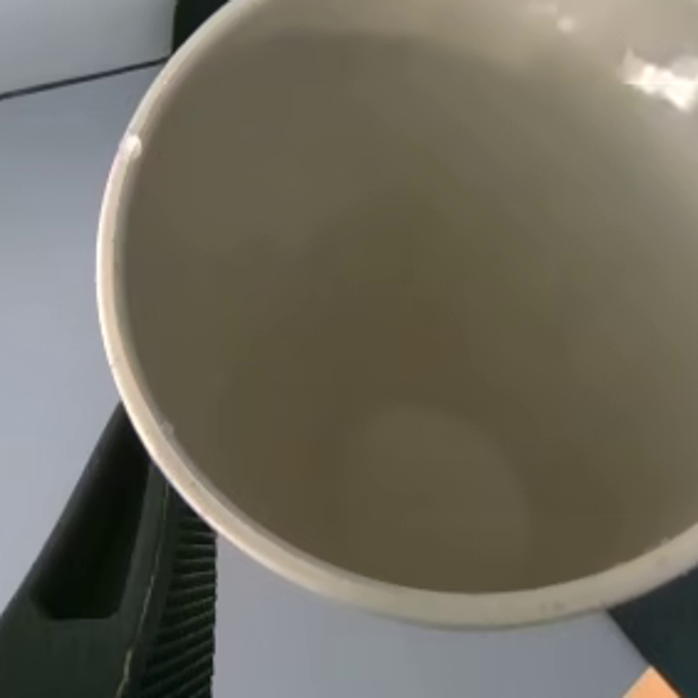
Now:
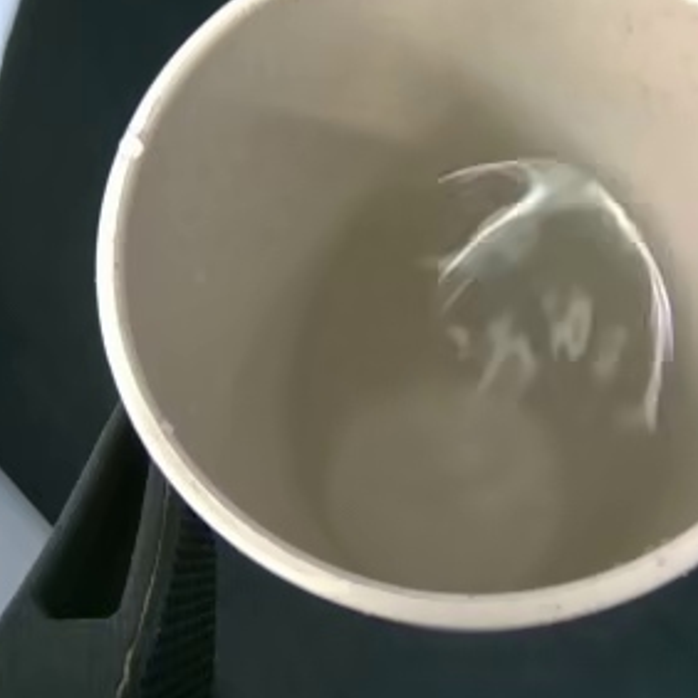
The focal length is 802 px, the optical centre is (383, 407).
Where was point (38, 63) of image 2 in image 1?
out of view
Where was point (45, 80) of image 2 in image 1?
out of view
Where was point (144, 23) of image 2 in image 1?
out of view
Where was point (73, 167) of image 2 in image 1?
out of view
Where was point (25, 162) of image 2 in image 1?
out of view
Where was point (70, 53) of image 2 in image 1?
out of view
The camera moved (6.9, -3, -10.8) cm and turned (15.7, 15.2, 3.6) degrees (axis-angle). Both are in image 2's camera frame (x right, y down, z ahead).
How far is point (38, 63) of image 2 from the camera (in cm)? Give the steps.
Same point in image 1: out of view, so can't triangulate
Depth ≈ 39.1 cm
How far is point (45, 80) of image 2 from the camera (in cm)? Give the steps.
Same point in image 1: out of view, so can't triangulate
Depth ≈ 39.1 cm
